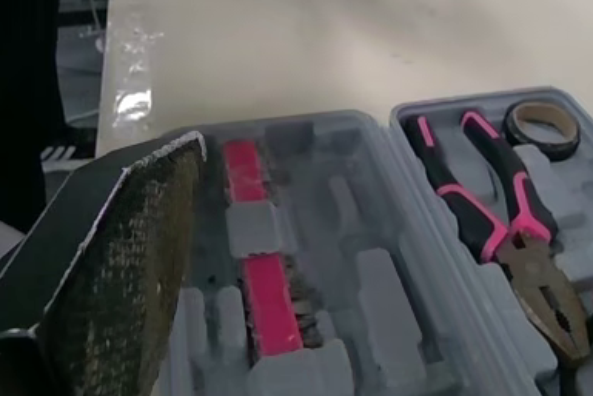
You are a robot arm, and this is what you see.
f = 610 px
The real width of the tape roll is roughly four centimetres.
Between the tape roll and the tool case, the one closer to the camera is the tool case.
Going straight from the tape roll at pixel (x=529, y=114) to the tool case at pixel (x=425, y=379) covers seventeen centimetres.
